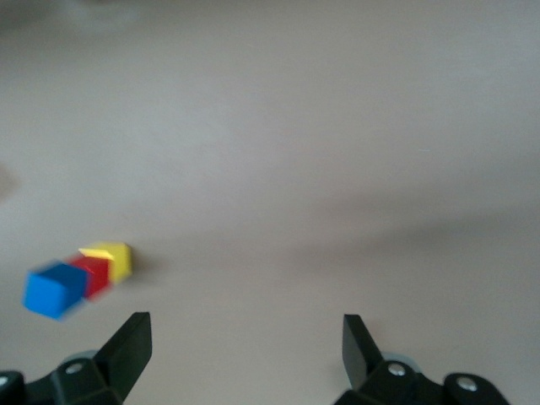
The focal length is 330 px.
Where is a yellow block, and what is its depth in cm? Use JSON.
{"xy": [116, 252], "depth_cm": 50.7}
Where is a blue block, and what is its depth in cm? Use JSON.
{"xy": [55, 286], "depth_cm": 37.9}
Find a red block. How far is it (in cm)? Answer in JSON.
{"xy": [96, 266], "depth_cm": 44.9}
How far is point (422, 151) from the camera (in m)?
0.47
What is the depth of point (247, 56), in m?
0.47
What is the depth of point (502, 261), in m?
0.48
